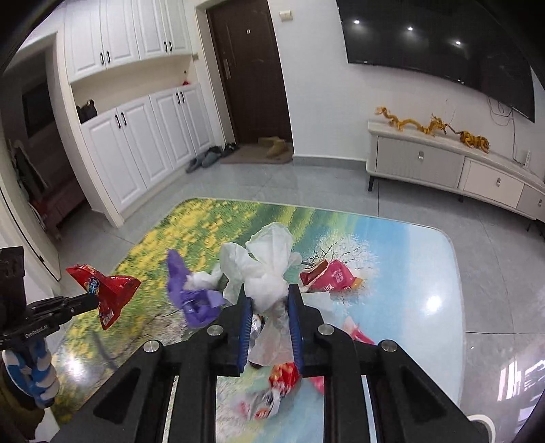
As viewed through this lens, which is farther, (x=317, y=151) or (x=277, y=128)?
(x=277, y=128)

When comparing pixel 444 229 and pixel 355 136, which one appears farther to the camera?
pixel 355 136

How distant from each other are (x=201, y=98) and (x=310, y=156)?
1.431m

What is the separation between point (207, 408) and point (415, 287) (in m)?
0.263

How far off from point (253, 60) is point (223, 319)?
7.897ft

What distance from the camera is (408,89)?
2.785ft

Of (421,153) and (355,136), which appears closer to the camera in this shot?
(421,153)

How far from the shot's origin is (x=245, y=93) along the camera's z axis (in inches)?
75.08

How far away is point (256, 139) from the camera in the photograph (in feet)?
7.390

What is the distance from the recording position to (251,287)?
0.334ft

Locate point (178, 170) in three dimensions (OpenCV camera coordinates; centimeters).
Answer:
(-91.3, -67.3, 190.9)

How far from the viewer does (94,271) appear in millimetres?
177

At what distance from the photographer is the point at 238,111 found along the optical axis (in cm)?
209.6

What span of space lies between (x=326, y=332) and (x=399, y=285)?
0.673ft

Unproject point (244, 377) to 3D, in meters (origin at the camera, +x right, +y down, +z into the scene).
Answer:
(-0.025, 0.142, 0.178)

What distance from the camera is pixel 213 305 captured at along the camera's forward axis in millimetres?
214

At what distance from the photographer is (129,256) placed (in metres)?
0.363

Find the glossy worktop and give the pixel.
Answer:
(433, 303)
